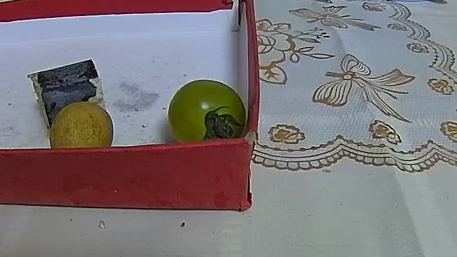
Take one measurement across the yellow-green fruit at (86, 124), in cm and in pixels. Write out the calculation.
True span ~ 2.8 cm
Endpoints: (50, 126), (112, 124)
Span in pixels = sqrt((112 - 50)**2 + (126 - 124)**2) = 62 px
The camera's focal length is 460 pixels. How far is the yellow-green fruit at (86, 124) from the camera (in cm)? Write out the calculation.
Depth = focal length * true span / span in pixels = 460 * 2.8 / 62 = 20.8 cm
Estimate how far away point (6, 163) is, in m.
0.17
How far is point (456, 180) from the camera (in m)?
0.20
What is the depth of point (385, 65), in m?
0.29
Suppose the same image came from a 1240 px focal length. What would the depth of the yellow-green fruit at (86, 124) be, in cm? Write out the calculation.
Depth = focal length * true span / span in pixels = 1240 * 2.8 / 62 = 56.0 cm
